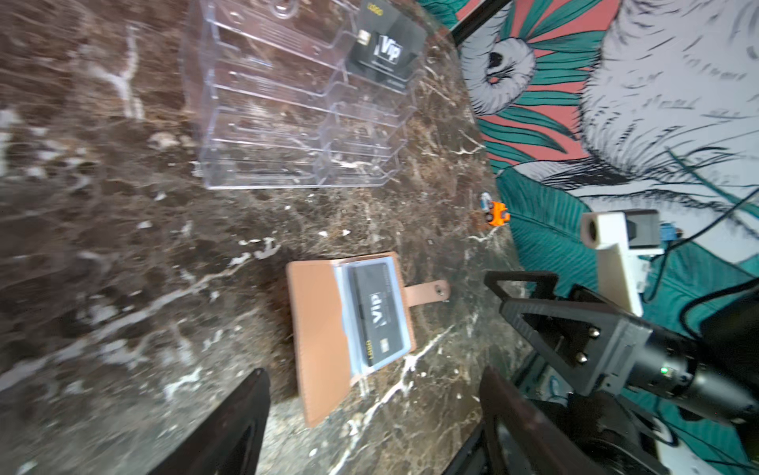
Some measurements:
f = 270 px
Find: distance between gripper tips and the black credit card at (376, 313). Reply in plain English. Roughly 6.9 in.
